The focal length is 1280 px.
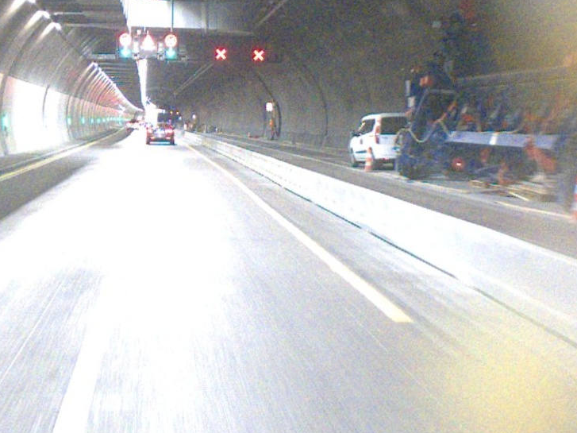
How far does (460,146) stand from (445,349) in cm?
2795

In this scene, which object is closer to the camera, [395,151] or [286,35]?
[395,151]

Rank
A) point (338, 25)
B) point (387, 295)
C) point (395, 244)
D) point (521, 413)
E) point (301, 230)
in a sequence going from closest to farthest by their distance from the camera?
point (521, 413) → point (387, 295) → point (395, 244) → point (301, 230) → point (338, 25)

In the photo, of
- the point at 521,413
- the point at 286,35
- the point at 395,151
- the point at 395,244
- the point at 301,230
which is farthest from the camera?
the point at 286,35

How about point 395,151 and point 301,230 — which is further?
point 395,151

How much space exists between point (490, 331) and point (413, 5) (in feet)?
117

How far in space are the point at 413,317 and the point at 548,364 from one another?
2.05 metres

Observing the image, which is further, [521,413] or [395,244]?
[395,244]

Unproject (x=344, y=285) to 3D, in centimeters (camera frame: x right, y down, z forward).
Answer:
(53, 63, 1258)

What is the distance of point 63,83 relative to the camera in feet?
255

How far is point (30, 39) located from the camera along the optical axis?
163ft

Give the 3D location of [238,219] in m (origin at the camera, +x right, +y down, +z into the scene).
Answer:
(-0.79, 0.05, 20.32)

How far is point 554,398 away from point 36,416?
292 centimetres

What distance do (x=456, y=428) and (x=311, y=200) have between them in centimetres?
1877

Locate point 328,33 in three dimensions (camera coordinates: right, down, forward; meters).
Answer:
(2.01, -8.62, 63.46)

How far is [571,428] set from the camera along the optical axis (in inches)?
267

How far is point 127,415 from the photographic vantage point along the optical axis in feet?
22.4

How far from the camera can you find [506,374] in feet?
26.7

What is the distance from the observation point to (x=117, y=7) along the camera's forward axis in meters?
45.0

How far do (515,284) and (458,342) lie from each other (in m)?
1.92

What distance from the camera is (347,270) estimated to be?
13.6 m

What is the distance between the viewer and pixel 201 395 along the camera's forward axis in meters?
7.27

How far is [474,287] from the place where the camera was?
12464 mm
